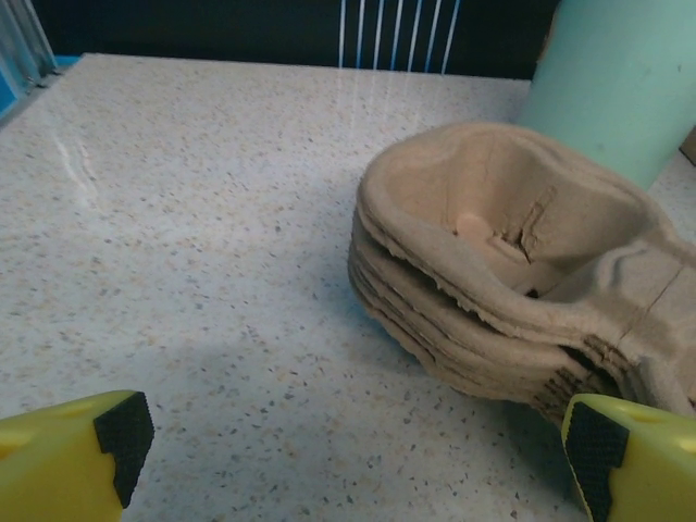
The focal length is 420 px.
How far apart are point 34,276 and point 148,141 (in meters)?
0.139

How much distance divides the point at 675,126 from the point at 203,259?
0.962 ft

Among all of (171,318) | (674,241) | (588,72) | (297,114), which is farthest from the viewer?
(297,114)

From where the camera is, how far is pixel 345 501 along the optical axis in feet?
0.527

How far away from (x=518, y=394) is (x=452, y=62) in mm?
404

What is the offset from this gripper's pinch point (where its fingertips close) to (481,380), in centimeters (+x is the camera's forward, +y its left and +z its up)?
(4.8, -4.3, -0.6)

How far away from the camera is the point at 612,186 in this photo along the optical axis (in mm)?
174

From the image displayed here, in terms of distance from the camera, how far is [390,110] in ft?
1.236

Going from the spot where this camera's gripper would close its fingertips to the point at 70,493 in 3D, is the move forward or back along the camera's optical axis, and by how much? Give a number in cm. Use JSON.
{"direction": "back", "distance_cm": 2.3}

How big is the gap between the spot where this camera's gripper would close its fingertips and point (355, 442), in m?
0.093

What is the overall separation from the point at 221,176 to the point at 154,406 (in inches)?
6.56

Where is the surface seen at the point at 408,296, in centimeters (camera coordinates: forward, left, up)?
(14.2, -2.0, -1.2)

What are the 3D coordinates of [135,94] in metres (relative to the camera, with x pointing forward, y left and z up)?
(0.372, 0.188, 0.147)

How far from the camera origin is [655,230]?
15.7 centimetres

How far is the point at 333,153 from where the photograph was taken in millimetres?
323

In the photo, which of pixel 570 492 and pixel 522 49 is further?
pixel 522 49

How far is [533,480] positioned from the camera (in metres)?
0.170

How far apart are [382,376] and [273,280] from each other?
81 mm

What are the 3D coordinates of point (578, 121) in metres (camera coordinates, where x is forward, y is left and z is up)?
(0.265, -0.145, 0.088)

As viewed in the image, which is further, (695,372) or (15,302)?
(15,302)

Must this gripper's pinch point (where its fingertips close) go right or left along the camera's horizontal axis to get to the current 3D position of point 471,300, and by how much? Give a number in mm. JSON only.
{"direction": "right", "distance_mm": 36}

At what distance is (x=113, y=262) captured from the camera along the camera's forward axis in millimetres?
236

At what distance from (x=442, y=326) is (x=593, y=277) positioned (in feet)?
0.174

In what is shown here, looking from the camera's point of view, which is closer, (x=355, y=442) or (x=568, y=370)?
(x=568, y=370)

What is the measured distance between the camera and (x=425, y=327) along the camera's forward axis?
5.58 inches

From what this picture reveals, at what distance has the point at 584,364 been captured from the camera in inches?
4.95

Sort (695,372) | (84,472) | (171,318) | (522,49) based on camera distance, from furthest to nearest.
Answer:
(522,49) → (171,318) → (695,372) → (84,472)
